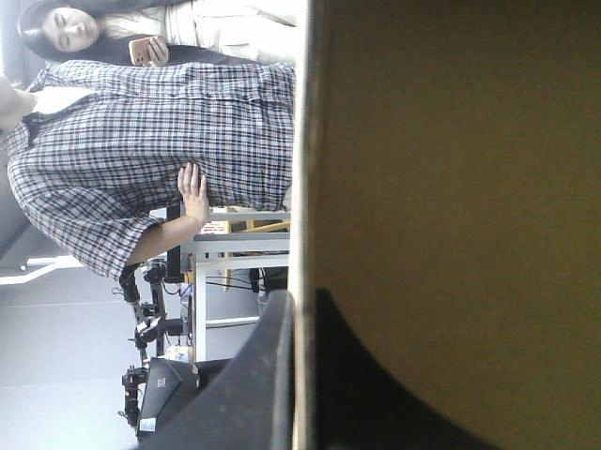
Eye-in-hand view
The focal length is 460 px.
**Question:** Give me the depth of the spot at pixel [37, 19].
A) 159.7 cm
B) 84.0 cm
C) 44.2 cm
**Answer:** A

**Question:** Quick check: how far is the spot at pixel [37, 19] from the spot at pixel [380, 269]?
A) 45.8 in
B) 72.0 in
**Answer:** B

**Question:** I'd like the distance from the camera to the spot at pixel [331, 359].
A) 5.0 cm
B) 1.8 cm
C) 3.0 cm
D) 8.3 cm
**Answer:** D

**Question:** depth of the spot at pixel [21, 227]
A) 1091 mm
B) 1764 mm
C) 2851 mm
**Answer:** C

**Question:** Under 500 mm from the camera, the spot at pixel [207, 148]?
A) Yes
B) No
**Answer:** B

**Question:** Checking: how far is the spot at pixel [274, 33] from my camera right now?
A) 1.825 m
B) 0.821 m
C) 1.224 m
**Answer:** A

